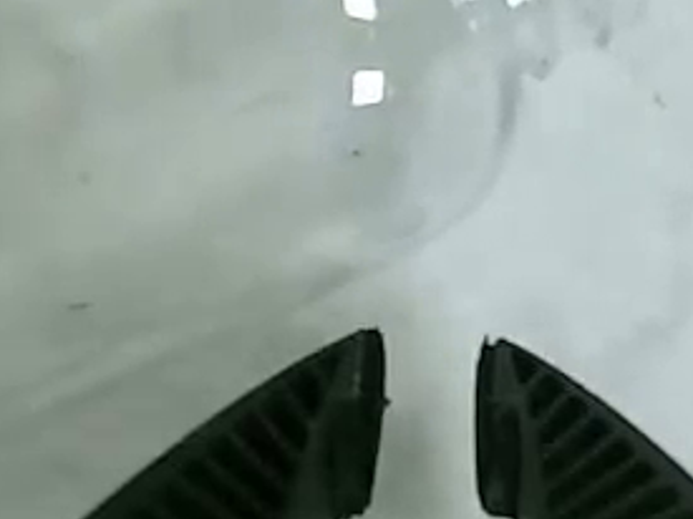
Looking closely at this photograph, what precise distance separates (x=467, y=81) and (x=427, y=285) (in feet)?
0.089

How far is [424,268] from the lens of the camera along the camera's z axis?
14.3cm

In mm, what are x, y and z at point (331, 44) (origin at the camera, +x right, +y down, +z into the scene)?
(-2, -28, 146)

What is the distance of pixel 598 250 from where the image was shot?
14.3cm

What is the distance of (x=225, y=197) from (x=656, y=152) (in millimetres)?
55

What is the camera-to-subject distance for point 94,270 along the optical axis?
5.71 inches

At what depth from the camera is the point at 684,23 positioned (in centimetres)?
14.5

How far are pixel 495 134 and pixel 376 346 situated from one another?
32 mm

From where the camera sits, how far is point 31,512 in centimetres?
14.2

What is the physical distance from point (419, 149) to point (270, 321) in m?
0.029

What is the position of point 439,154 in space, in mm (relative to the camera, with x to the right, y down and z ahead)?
(12, -13, 144)

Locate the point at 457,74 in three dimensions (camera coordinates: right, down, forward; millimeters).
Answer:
(14, -24, 146)

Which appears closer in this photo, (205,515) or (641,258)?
(205,515)

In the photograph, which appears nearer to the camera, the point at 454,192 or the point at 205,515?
the point at 205,515

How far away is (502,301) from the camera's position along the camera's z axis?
0.466 feet

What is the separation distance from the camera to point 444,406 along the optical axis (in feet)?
0.462

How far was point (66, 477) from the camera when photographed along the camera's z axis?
5.62 inches

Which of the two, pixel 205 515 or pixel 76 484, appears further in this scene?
pixel 76 484

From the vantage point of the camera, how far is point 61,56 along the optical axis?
146 mm

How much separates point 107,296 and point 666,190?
0.236 ft

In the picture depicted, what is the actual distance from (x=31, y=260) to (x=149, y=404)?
23 millimetres
